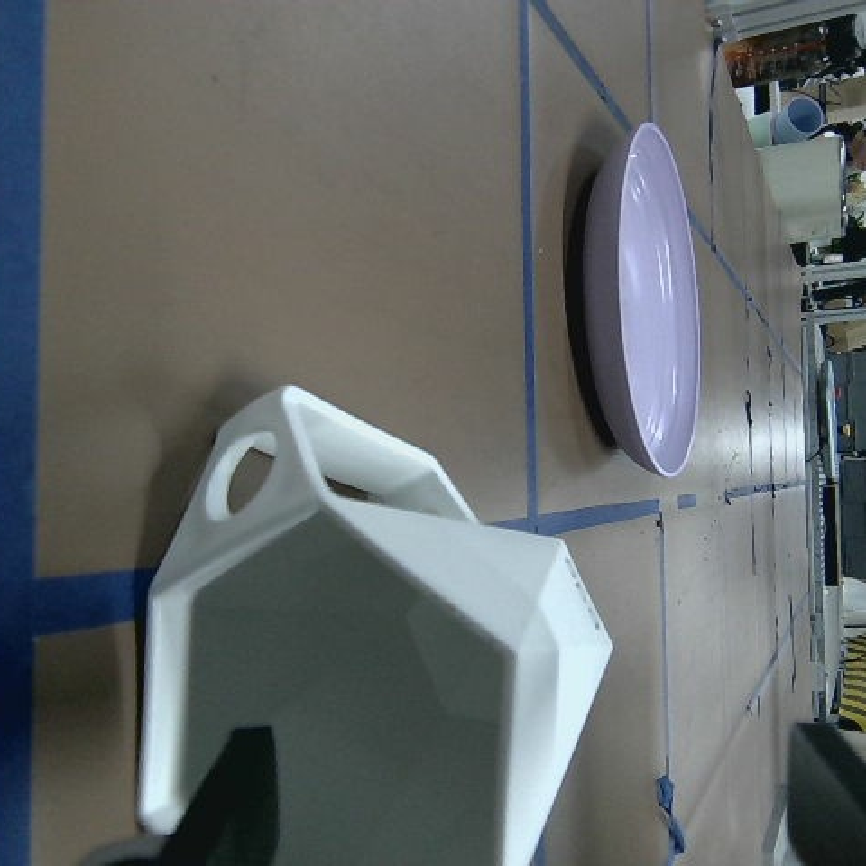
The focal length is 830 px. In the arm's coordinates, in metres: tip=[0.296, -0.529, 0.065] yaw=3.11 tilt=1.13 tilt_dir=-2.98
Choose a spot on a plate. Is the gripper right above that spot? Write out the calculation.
Plate: at (639, 278)
Spot straight below the gripper: (534, 735)
Gap right in the image: about 0.350 m
Gap up in the image: about 0.176 m
Image right, in the arm's axes = (cos(yaw), sin(yaw)) = (cos(3.11), sin(3.11)) = (-1.000, 0.032)
Image up, in the arm's axes = (-sin(yaw), cos(yaw)) = (-0.032, -1.000)
Move = gap right * image right + gap up * image up = 0.350 * (-1.000, 0.032) + 0.176 * (-0.032, -1.000) = (-0.356, -0.165) m
Target = tip + move = (0.296, -0.529) + (-0.356, -0.165) = (-0.060, -0.694) m
Distance to move = sqrt((-0.356)^2 + (-0.165)^2) = 0.392 m
Lined up (within 0.02 m)? 0.392 >= 0.02, so no
